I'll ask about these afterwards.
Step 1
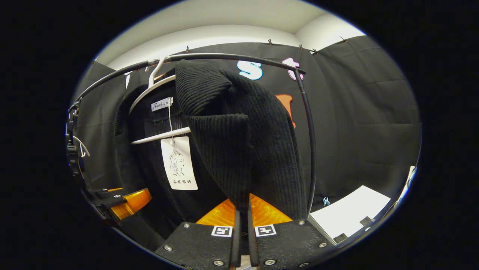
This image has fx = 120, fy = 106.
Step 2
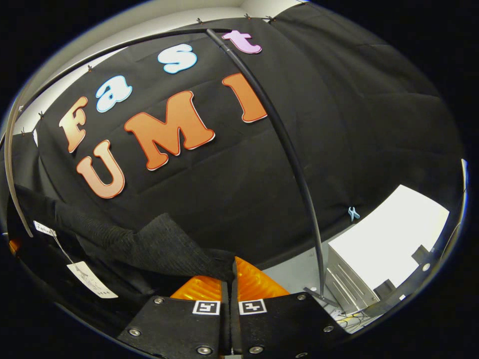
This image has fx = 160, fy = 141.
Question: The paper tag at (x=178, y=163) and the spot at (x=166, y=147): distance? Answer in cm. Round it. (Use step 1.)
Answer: I get 4 cm.

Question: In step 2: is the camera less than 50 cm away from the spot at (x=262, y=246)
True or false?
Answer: False.

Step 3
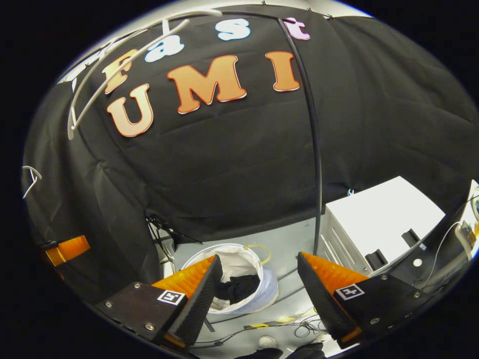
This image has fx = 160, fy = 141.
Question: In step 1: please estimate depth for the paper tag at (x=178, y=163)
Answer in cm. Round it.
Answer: Approximately 18 cm.

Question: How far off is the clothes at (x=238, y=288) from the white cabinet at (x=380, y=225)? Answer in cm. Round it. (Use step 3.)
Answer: Just about 78 cm.

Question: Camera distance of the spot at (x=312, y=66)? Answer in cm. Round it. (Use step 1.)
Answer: It's 99 cm away.

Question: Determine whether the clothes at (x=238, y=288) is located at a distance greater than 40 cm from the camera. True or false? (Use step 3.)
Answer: True.

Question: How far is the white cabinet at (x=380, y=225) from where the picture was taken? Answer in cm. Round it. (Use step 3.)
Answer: Looks like 41 cm.

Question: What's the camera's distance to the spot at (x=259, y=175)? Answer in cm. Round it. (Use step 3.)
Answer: Roughly 102 cm.

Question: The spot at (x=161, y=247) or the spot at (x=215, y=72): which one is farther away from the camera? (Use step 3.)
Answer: That's the spot at (x=161, y=247).

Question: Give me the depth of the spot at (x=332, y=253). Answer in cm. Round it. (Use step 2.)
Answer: That's 49 cm.

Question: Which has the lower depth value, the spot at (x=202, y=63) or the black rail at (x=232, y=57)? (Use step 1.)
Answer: The spot at (x=202, y=63) sits closer.

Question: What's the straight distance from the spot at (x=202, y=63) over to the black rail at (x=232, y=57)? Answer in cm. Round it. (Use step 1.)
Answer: I get 17 cm.

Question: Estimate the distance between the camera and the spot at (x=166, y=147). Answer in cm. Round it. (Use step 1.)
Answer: Depth: 18 cm.

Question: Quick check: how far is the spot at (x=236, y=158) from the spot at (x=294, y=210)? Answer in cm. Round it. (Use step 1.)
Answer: Roughly 10 cm in a straight line.

